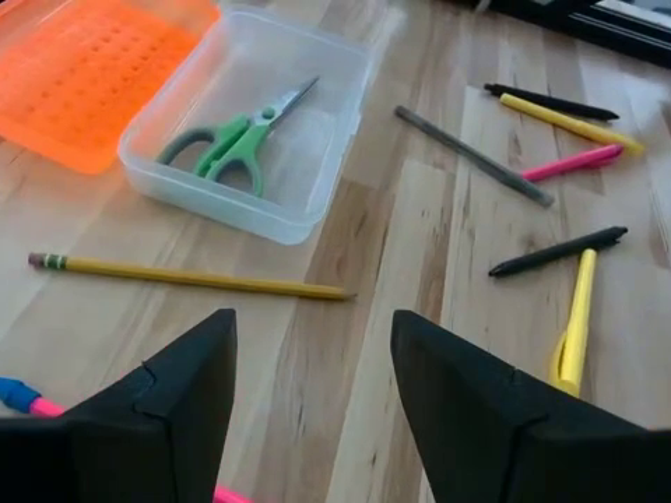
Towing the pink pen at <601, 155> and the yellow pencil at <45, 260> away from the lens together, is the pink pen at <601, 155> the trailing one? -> No.
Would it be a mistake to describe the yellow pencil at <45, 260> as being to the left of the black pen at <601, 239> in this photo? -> No.
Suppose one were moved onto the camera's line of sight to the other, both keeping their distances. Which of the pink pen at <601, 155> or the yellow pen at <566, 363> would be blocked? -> The pink pen.
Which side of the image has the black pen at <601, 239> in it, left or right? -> Right.
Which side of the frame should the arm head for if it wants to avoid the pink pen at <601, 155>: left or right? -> Left.
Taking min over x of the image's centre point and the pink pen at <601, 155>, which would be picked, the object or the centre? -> The centre.
